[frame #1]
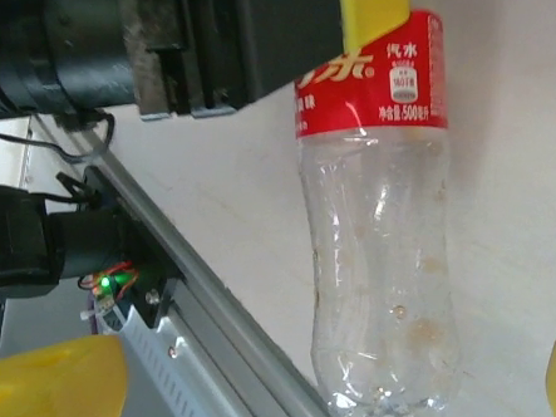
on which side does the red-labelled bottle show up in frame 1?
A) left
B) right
B) right
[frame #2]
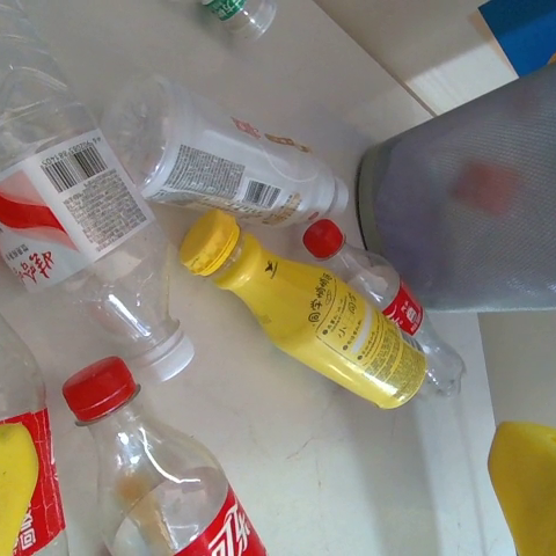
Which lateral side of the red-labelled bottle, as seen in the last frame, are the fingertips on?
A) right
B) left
A) right
